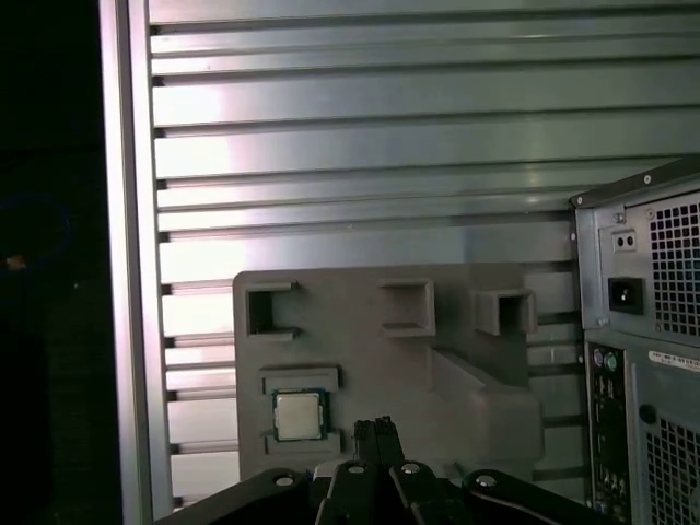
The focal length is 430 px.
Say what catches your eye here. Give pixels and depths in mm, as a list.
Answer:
- cpu [298, 413]: 305 mm

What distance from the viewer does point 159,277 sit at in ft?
1.075

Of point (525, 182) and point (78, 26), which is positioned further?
point (78, 26)

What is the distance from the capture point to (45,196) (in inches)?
46.10

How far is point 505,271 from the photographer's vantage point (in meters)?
0.328

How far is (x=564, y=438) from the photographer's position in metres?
0.330

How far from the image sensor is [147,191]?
326 millimetres

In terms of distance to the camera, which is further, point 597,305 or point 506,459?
point 597,305

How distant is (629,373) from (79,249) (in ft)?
4.245

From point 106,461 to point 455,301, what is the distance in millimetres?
1221

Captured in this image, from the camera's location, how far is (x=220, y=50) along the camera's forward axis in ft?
1.089

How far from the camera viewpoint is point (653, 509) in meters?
0.260

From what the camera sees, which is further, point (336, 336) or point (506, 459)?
point (336, 336)

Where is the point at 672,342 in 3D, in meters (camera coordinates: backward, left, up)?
(-0.255, -0.192, -0.045)

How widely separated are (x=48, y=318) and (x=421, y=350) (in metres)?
1.224

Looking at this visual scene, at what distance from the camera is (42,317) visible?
117.1cm

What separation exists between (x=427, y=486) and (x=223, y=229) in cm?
26.7

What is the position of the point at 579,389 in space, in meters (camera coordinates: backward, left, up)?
(-0.331, -0.177, -0.094)
